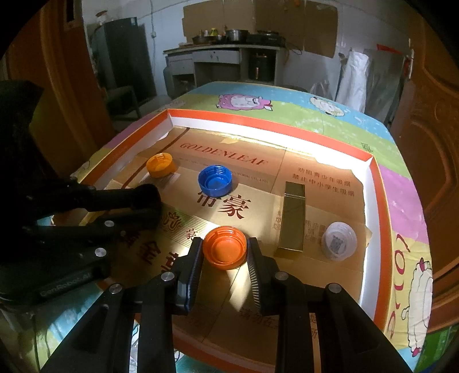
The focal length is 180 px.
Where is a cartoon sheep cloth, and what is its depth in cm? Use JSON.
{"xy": [287, 106], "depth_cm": 30.8}
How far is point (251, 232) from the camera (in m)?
0.136
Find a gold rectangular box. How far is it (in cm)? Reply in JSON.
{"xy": [293, 218], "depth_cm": 12.1}
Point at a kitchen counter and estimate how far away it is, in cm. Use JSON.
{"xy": [224, 54], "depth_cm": 120.6}
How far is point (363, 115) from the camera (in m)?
0.323
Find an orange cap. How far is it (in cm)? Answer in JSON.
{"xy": [224, 251], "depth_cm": 12.0}
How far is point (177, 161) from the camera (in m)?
0.194
